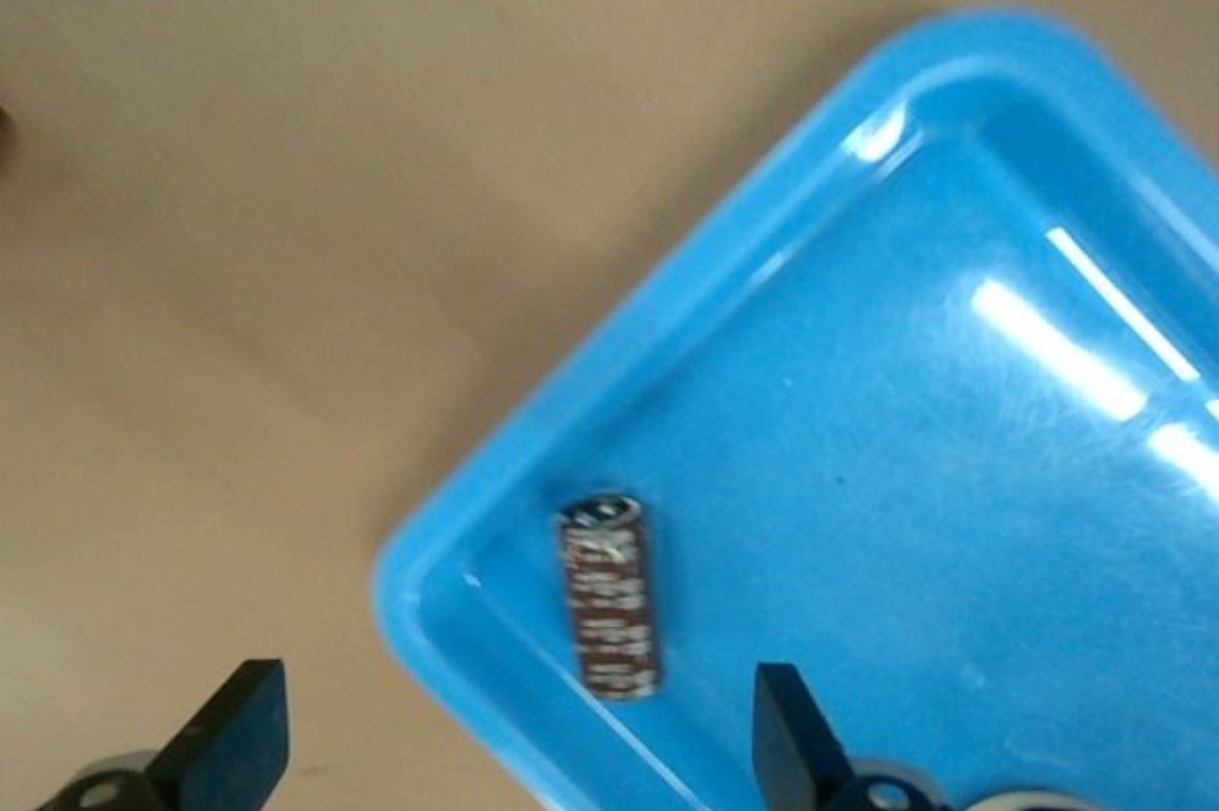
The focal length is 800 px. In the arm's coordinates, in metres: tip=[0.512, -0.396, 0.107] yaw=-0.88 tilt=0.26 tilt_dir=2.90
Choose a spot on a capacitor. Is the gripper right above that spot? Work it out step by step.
Capacitor: at (609, 592)
Where the gripper would land: (594, 542)
Offset right in the picture ~ 0.004 m
Offset up in the picture ~ -0.017 m
Picture right, in the arm's axes = (cos(yaw), sin(yaw)) = (cos(-0.88), sin(-0.88)) = (0.637, -0.771)
Picture up, in the arm's axes = (-sin(yaw), cos(yaw)) = (0.771, 0.637)
Move = offset right * picture right + offset up * picture up = 0.004 * (0.637, -0.771) + (-0.017) * (0.771, 0.637) = (-0.011, -0.014) m
New position = tip + move = (0.512, -0.396) + (-0.011, -0.014) = (0.501, -0.410) m
Length of the move = sqrt((-0.011)**2 + (-0.014)**2) = 0.018 m
Lined up (within 0.02 m)? 0.018 < 0.02, so yes
